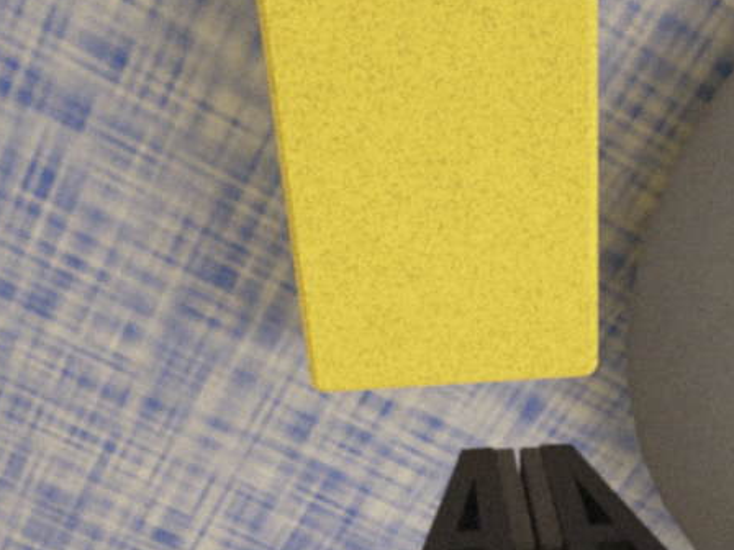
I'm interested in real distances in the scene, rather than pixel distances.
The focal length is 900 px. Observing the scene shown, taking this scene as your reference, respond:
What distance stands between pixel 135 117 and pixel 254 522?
130mm

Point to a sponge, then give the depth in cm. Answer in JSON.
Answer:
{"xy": [436, 148], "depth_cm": 20.9}

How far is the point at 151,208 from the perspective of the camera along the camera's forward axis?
0.252 meters

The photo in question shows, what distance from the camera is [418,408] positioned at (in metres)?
0.268

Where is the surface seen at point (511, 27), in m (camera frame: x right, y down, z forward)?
(0.032, -0.054, 0.198)

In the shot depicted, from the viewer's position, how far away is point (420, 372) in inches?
9.03

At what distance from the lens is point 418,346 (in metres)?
0.227

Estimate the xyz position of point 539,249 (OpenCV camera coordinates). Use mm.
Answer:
(42, -6, 216)

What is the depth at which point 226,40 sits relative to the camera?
23.5 centimetres

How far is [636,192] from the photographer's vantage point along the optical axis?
9.48 inches

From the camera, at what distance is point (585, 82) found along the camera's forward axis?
0.201m

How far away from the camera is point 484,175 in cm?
21.0
